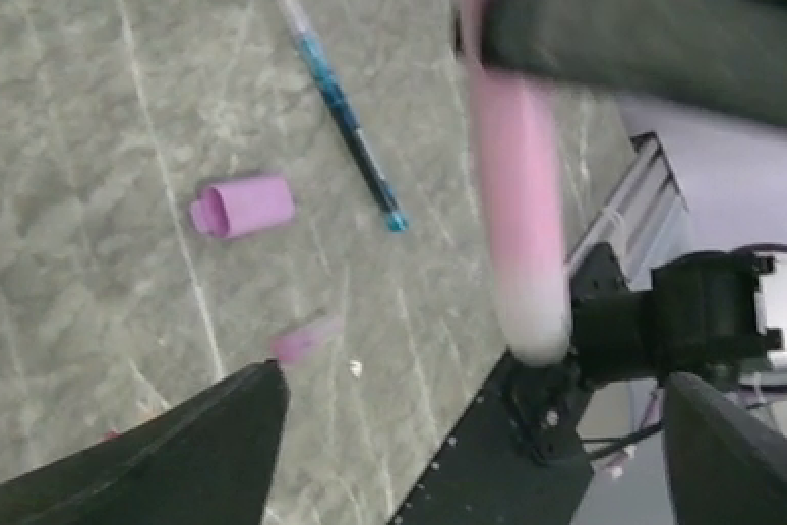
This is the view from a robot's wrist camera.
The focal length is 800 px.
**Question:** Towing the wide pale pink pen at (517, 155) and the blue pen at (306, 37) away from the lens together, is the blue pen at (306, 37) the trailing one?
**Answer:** No

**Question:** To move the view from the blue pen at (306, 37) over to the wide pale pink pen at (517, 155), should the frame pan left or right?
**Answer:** Right

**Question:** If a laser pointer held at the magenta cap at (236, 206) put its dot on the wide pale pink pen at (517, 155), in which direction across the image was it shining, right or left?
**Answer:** Right

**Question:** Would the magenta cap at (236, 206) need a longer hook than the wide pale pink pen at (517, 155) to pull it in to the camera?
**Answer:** Yes

